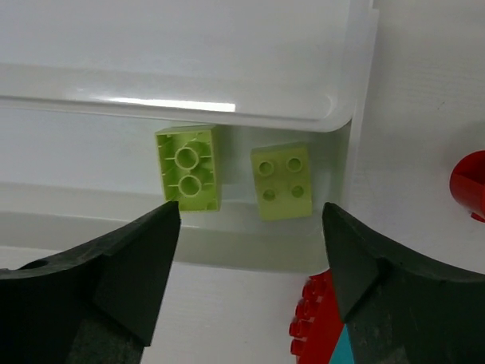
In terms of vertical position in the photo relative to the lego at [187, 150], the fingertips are further down.
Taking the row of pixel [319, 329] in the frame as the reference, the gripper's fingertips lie above it.
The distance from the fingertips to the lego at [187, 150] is 5cm.
